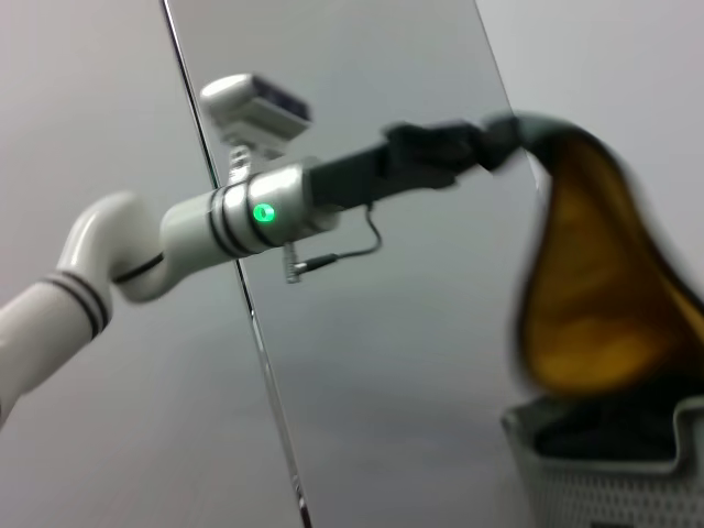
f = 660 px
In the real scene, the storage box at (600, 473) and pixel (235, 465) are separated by 39 cm, point to point.
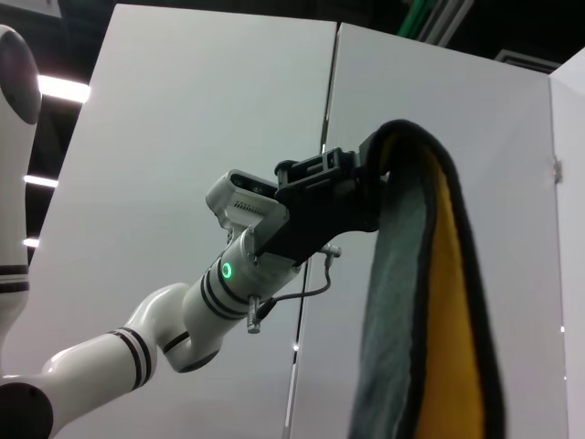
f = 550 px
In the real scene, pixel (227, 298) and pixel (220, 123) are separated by 43 cm, point to point.
